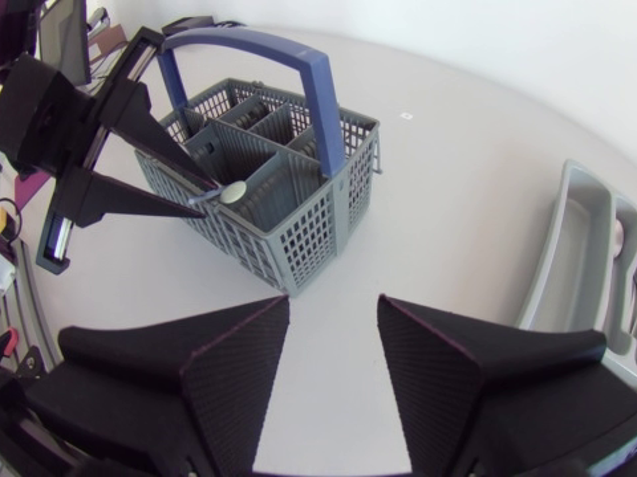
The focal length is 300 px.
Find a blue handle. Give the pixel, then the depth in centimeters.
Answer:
(309, 81), 15.5 centimeters

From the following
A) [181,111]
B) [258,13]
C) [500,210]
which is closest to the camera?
[181,111]

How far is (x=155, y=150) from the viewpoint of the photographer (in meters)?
0.151

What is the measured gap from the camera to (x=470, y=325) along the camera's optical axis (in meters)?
0.066

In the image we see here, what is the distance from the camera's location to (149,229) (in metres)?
0.361

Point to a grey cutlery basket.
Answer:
[285,228]

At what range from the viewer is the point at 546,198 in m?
0.332

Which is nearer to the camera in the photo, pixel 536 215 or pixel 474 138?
pixel 536 215

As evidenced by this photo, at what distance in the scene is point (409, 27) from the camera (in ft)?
1.814

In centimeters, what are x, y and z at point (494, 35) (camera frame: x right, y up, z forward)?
(35.8, 41.9, 43.9)

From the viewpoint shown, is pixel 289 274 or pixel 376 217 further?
pixel 376 217

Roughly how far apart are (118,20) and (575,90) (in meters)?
2.563

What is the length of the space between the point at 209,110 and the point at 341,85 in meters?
0.284

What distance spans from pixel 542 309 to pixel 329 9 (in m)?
0.818

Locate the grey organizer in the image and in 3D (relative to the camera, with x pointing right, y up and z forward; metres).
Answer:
(562, 252), at (0.298, -0.022, 0.283)

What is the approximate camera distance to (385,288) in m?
0.292

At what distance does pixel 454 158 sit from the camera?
0.385 metres

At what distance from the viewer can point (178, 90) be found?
0.278 meters

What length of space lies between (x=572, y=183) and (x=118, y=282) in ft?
1.999

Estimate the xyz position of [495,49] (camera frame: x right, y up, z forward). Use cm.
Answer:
(36.8, 39.6, 46.1)
